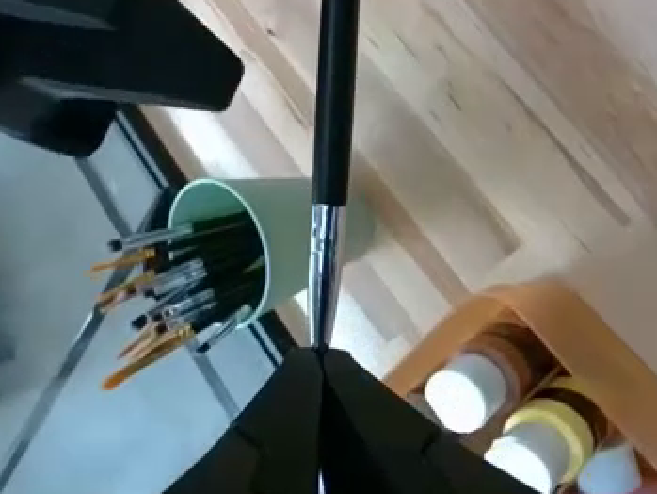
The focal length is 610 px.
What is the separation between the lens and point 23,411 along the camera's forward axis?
323.6 centimetres

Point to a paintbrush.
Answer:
(330, 100)

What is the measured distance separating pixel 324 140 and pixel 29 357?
10.992ft

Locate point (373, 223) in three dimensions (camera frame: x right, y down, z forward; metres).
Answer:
(0.027, -0.014, 0.385)

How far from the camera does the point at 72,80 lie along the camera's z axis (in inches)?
5.30

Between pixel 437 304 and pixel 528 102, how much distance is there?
0.12 meters

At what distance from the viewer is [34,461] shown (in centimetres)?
329.0

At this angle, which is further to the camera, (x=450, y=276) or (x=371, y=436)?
(x=450, y=276)

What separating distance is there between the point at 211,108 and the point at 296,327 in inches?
13.03

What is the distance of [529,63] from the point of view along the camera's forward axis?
12.01 inches

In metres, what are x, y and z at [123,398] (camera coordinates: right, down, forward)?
(-0.845, 0.624, 2.418)

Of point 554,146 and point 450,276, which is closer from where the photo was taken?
point 554,146

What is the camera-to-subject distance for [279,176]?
0.43 m

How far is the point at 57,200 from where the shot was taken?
2.45 m

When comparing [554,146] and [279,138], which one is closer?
[554,146]

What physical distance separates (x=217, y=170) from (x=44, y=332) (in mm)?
2722

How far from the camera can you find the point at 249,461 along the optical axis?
0.207 feet

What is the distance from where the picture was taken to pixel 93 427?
2.68 meters
